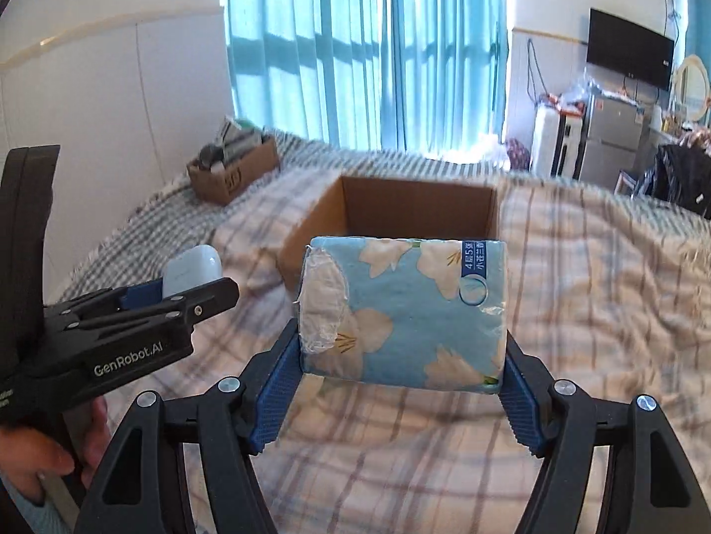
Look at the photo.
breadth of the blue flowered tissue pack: 48 mm
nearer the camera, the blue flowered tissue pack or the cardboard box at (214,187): the blue flowered tissue pack
